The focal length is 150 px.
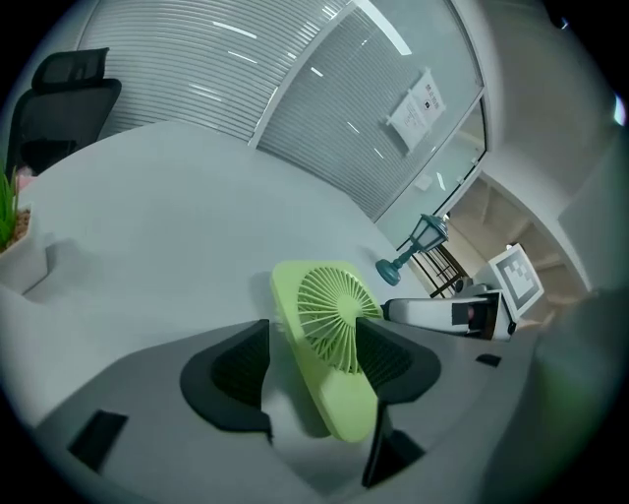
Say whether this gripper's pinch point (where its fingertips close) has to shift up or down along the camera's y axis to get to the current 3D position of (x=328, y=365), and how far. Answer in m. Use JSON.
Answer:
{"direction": "down", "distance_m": 0.023}

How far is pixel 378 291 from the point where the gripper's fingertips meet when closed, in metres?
0.205

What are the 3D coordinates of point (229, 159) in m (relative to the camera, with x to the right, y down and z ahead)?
(-0.220, -0.237, 0.327)

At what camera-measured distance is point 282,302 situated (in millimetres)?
93

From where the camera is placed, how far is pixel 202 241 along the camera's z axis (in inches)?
5.50

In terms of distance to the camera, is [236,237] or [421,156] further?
[421,156]

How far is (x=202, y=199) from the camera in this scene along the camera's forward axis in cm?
18.1

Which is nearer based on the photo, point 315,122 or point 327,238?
point 327,238

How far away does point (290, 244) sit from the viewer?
222 millimetres

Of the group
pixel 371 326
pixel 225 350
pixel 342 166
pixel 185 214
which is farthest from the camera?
pixel 342 166

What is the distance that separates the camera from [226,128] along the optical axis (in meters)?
0.473

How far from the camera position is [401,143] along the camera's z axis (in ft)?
2.500

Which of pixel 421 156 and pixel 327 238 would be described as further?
pixel 421 156

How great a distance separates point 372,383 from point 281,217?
0.260 m

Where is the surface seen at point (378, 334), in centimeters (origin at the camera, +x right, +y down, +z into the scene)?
(3.3, 4.2, 6.5)

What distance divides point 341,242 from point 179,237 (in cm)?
29.0

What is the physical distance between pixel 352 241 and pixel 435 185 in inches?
66.28

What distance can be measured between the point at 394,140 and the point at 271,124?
28.98 inches

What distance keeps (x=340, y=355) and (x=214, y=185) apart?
296 millimetres

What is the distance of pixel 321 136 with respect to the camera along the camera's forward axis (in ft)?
2.092

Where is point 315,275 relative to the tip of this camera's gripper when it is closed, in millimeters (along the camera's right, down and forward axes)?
(-6, -34, 3)

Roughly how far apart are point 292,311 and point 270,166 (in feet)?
1.670

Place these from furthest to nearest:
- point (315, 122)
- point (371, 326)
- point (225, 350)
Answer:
point (315, 122), point (371, 326), point (225, 350)

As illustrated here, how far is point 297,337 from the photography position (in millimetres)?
84

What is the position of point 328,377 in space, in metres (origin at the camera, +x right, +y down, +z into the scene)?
(0.010, 0.082, 0.078)

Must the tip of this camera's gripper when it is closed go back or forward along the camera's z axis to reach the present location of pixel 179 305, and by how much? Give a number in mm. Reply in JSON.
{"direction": "back", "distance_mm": 21}

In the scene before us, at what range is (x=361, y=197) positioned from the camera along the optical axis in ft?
3.331
